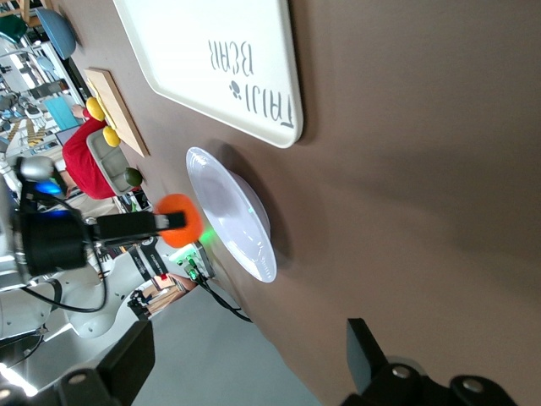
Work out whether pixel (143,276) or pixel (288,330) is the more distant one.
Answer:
pixel (143,276)
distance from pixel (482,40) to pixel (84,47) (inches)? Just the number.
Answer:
40.9
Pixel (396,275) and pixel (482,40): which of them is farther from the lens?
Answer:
pixel (396,275)
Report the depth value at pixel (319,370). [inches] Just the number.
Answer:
24.3
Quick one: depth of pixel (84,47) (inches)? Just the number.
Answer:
35.3
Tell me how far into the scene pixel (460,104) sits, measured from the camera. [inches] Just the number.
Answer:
6.4
